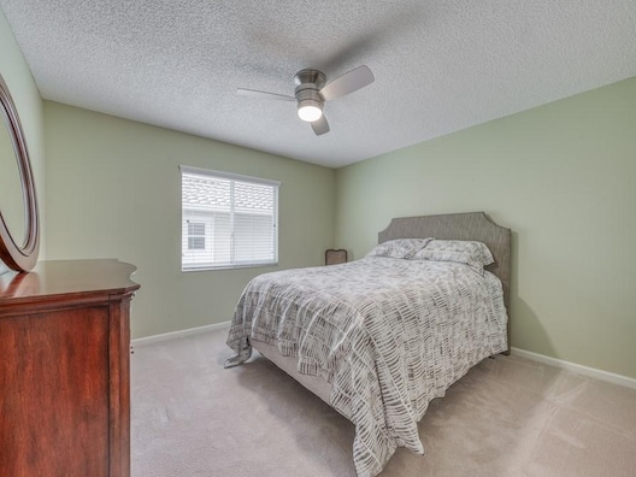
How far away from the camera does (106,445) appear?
2.69ft

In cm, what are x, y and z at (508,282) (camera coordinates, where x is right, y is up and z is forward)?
(188, -44, 278)

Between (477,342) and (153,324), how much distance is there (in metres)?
3.19

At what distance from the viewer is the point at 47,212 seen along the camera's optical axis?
2592mm

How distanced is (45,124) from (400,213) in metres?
3.84

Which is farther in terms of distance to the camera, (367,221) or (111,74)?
(367,221)

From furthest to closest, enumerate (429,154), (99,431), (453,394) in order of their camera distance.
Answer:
(429,154) > (453,394) > (99,431)

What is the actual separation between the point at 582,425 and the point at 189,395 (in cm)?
259

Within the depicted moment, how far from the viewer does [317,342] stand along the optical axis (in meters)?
1.70

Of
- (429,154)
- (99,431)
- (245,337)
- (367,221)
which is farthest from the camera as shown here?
(367,221)

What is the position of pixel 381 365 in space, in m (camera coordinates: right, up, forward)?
(0.33, -0.66, 1.46)

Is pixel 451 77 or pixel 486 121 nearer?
pixel 451 77

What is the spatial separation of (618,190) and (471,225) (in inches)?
43.5

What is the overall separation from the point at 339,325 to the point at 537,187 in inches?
95.1

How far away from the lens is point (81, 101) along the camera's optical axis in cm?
262

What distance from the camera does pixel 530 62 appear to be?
202 centimetres

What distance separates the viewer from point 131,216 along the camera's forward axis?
302 cm

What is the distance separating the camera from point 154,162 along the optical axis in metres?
3.14

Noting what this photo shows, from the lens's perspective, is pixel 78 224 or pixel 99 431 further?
pixel 78 224

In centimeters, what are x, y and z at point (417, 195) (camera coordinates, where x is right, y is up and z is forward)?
(128, 54, 364)

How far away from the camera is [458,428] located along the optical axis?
1706mm

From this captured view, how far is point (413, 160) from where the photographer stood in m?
3.69

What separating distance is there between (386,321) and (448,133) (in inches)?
105
